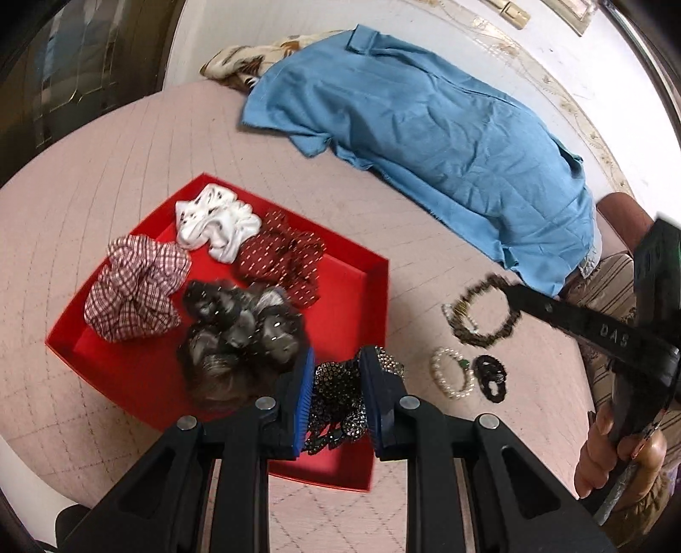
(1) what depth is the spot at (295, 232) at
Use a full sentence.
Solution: The z-distance from the camera to the spot at (295, 232) is 25.3 centimetres.
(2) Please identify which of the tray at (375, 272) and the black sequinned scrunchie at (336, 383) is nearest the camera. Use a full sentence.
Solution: For the tray at (375, 272) versus the black sequinned scrunchie at (336, 383), closer to the camera is the black sequinned scrunchie.
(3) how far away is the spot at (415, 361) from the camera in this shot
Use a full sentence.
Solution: From the lens, the spot at (415, 361) is about 26.7 centimetres away.
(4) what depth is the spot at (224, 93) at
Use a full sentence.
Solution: The spot at (224, 93) has a depth from the camera of 47.5 centimetres.
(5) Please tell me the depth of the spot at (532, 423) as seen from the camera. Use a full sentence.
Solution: The spot at (532, 423) sits 28.2 centimetres from the camera.
